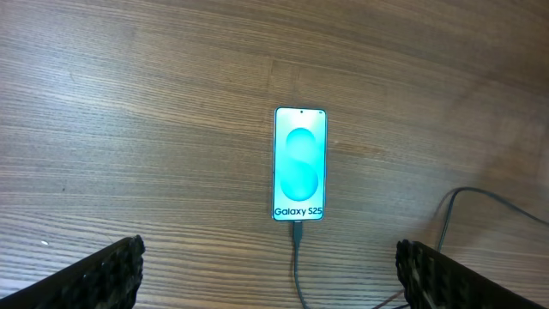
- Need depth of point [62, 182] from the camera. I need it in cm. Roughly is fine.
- 30 cm
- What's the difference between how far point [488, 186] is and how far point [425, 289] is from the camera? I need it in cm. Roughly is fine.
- 36 cm
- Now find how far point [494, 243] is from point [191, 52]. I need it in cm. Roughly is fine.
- 54 cm
